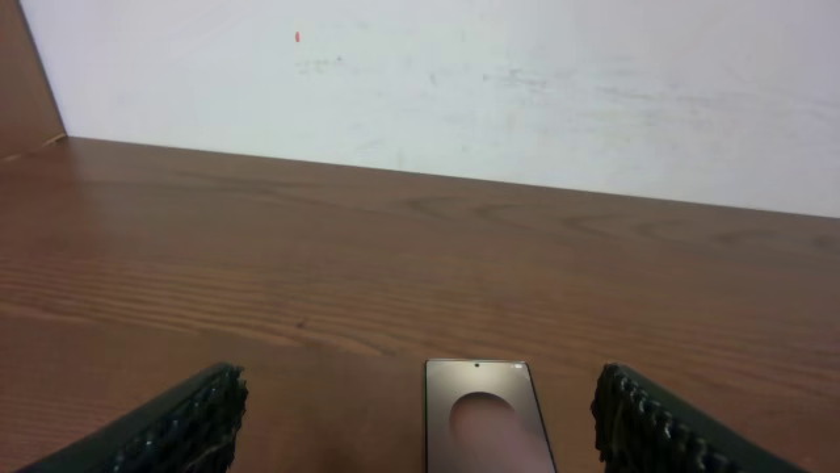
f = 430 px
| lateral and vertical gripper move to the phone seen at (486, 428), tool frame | right by 1.6 in and down by 6.2 in |
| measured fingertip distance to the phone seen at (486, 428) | 8.0 in |
